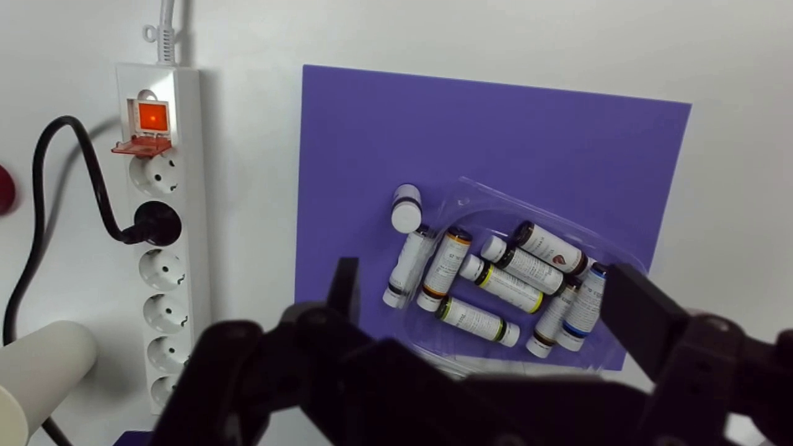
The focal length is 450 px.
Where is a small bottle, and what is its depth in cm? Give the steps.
Location: (461, 314)
Edges: (439, 305), (517, 338)
Apparent size = √((517 - 439)² + (338 - 305)²) = 85 px
Physical size ≈ 8.3 cm
Distance = focal length · physical size / apparent size = 450 · 8.3 / 85 = 43.9 cm
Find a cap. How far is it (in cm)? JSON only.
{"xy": [494, 248], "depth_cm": 39.4}
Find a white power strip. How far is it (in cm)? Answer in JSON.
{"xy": [158, 87], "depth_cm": 34.9}
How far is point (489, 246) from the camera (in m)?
0.395
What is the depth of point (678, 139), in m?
0.392
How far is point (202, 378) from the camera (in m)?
0.092
